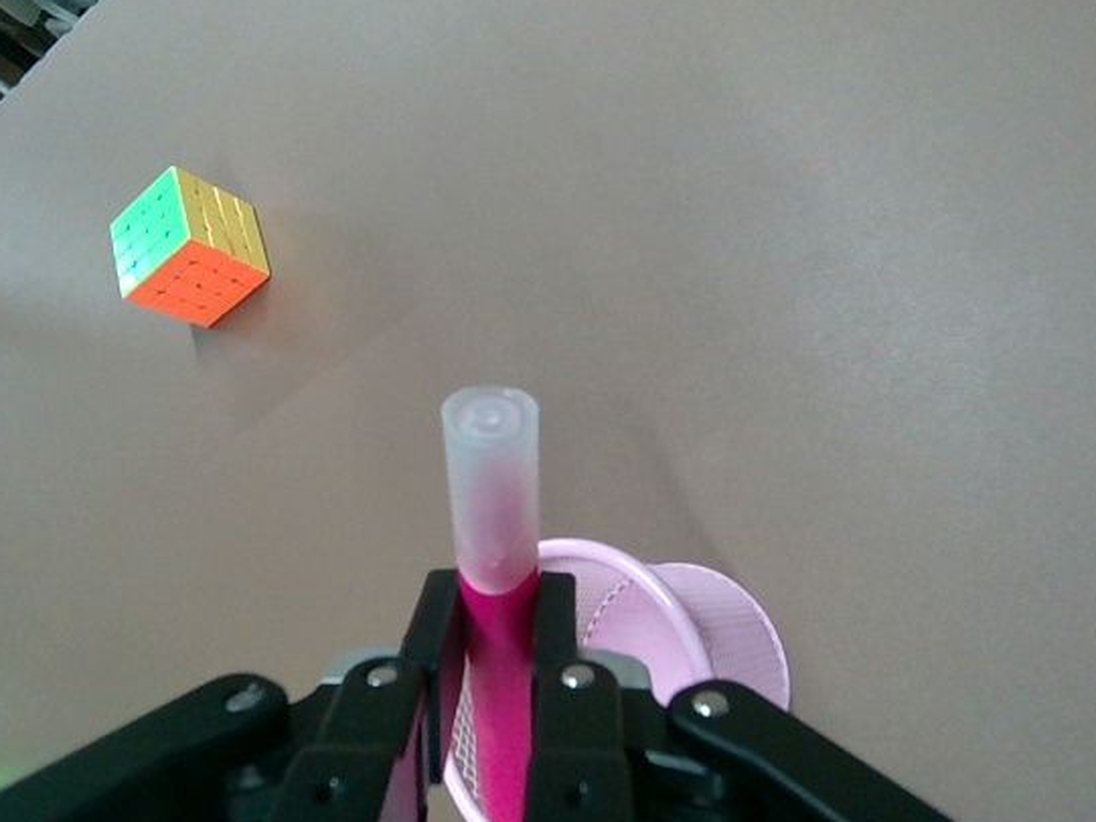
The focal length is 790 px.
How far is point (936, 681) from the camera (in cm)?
25.5
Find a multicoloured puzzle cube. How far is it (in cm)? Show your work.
Pixel: (193, 243)
Endpoints: (135, 200), (238, 303)
Size in pixels = √((238 - 135)² + (303 - 200)²) = 146 px
Actual size ≈ 8.1 cm
Depth = focal length · actual size / size in pixels = 790 · 8.1 / 146 = 43.8 cm
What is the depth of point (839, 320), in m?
0.301
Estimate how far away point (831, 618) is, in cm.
27.5
